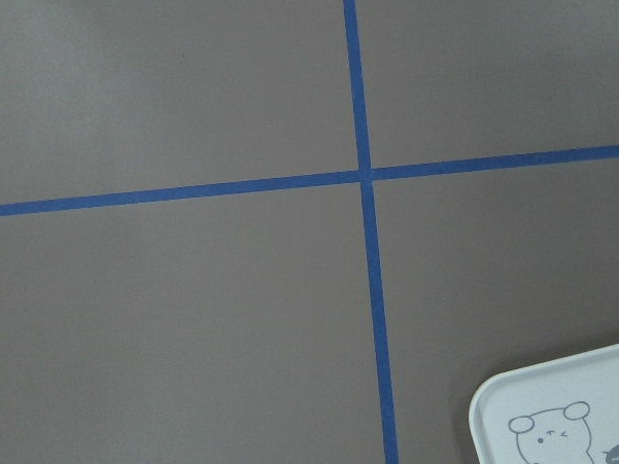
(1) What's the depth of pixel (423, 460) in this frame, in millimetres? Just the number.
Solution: 358
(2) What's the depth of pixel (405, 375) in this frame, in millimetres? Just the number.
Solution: 365
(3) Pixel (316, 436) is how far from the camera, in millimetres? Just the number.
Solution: 365
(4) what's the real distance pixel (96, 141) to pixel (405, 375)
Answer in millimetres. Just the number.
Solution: 316
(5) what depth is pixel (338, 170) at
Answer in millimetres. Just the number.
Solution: 385
